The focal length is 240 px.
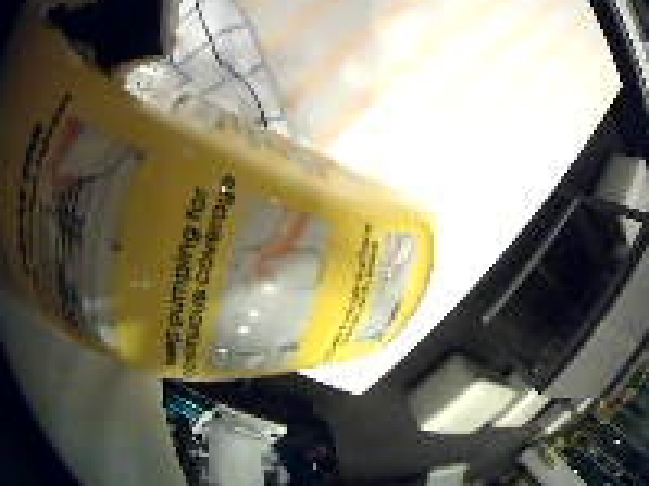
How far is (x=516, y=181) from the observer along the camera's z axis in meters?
0.309

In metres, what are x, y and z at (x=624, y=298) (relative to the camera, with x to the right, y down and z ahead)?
(1.170, 0.326, 0.516)

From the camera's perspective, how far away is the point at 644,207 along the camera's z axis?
0.735 metres

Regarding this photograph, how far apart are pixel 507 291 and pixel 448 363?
1.929ft

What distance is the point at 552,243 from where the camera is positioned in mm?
1062

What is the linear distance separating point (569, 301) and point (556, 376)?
1135mm

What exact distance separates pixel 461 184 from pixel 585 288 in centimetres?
215.3

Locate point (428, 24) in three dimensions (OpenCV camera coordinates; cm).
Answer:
(11.1, -28.6, 22.6)

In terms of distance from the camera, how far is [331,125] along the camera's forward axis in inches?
11.20

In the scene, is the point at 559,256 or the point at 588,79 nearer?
the point at 588,79

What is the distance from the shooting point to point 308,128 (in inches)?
11.28

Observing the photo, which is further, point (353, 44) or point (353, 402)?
point (353, 402)

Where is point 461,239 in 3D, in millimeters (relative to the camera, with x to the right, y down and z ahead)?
(208, 0, 344)

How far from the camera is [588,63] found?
0.208 metres

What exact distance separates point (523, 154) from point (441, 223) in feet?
0.613

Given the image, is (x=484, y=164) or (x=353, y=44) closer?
(x=353, y=44)

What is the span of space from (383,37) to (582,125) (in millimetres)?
434

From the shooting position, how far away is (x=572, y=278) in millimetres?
1215

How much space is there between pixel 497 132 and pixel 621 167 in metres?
1.706

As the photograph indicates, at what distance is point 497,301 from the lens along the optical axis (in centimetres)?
113.8

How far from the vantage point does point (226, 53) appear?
0.784 feet
